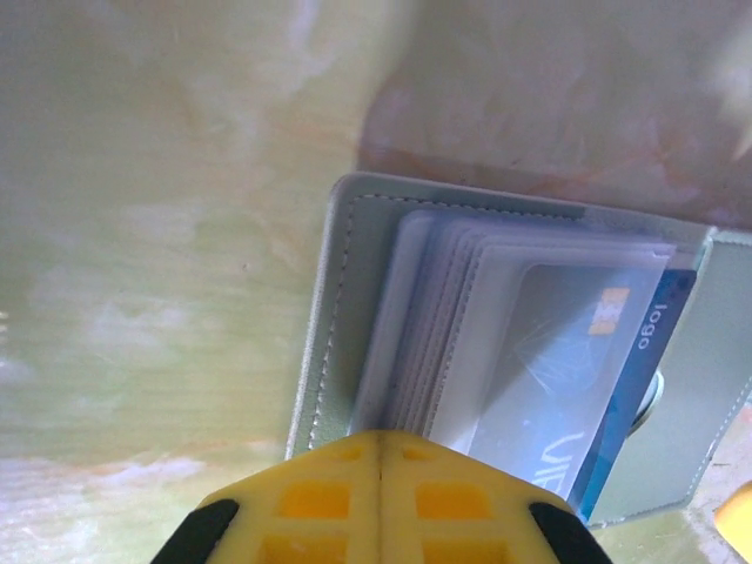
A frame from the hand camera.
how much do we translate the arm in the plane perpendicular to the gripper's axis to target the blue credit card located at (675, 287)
About 6.6 centimetres right and 2.1 centimetres up.
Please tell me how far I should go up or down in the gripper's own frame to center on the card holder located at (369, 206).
4.5 centimetres up.
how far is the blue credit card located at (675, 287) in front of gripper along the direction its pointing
2.2 centimetres forward.
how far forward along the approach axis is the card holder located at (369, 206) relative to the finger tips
0.8 centimetres more.
